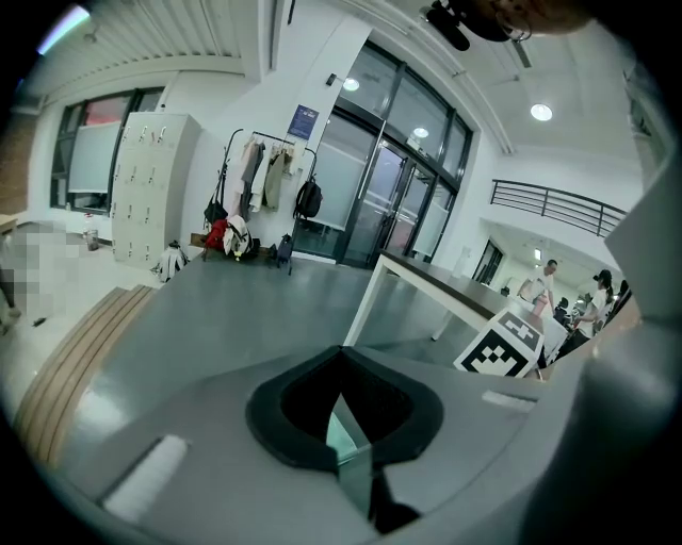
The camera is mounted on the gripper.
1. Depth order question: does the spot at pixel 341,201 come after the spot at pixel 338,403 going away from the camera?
yes
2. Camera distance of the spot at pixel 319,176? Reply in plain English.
Around 2.30 m.
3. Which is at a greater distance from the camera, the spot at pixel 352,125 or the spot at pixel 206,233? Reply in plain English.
The spot at pixel 352,125, it's more distant.
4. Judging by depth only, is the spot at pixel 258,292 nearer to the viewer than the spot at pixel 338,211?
yes
